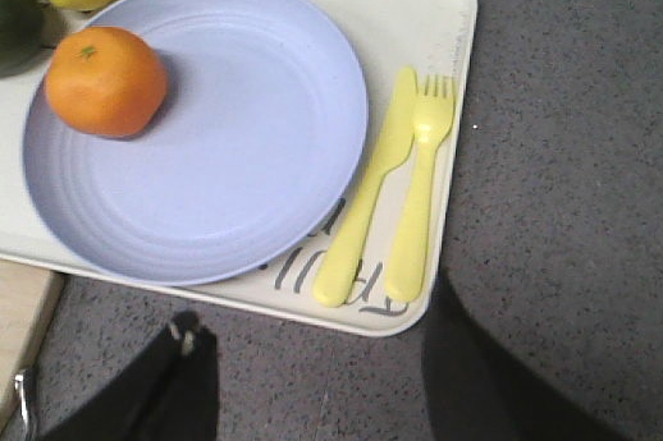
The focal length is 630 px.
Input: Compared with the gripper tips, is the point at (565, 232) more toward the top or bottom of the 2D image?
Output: Top.
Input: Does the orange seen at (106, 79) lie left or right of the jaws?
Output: Left.
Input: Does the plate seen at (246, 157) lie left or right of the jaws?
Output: Left.
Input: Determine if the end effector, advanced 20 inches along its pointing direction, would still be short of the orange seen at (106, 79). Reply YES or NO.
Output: NO.
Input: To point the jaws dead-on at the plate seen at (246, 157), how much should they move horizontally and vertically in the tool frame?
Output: 4.3 centimetres left, 6.1 centimetres down.
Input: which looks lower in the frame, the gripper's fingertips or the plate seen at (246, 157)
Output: The gripper's fingertips.
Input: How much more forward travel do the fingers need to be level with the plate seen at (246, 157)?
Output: 29.7 centimetres.
